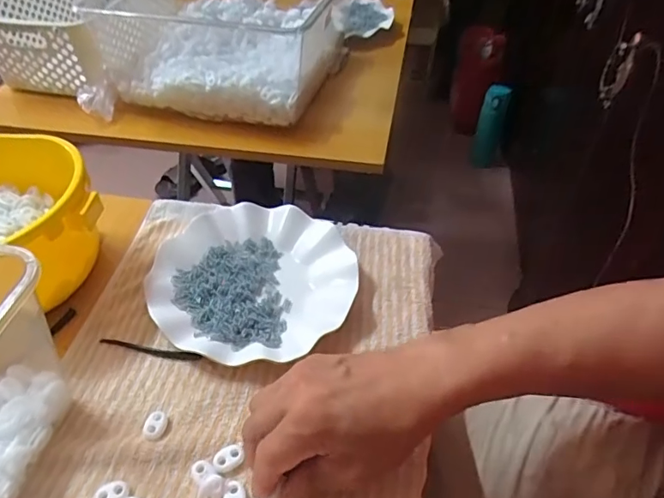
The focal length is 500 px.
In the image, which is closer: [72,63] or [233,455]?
[233,455]

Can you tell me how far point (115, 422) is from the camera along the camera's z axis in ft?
1.171

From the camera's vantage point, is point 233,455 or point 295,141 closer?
point 233,455

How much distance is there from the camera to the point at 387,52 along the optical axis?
86.5 cm

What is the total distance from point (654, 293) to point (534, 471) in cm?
16.7

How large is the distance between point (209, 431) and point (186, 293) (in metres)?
0.127

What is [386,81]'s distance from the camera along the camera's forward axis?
2.657 ft

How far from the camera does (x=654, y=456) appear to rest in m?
0.411

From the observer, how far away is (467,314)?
114.9 cm

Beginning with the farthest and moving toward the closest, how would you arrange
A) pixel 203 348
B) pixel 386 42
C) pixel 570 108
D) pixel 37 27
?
1. pixel 570 108
2. pixel 386 42
3. pixel 37 27
4. pixel 203 348

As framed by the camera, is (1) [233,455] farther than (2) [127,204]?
No

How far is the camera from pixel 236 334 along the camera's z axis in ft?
1.295

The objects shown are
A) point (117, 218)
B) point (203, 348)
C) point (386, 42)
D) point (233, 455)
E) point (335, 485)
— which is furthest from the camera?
point (386, 42)

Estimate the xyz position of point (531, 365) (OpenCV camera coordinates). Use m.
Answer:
(0.124, 0.074, 0.326)

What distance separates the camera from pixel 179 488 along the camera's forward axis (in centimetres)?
32.7

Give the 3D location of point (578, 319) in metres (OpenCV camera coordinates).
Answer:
(0.157, 0.046, 0.335)

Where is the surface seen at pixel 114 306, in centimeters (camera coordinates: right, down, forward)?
(-20.0, 5.3, 44.1)

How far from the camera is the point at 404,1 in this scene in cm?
99.5

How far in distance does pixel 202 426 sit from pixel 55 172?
0.957 feet

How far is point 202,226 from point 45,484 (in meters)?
0.258

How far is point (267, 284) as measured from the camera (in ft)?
1.487

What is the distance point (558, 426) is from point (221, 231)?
34.3 cm

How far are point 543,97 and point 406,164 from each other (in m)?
0.389
